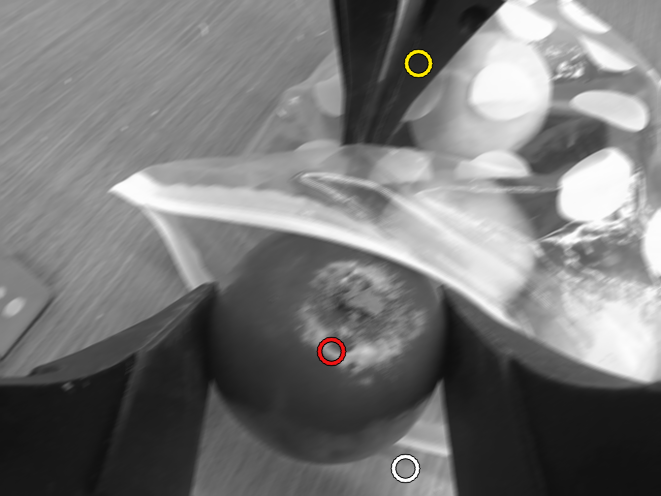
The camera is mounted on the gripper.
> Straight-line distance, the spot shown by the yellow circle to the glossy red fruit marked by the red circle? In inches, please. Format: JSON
{"estimate_in": 4.0}
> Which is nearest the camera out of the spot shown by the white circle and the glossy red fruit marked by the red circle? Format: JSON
{"estimate": "glossy red fruit marked by the red circle"}
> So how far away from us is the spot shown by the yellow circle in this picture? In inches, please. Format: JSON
{"estimate_in": 5.5}
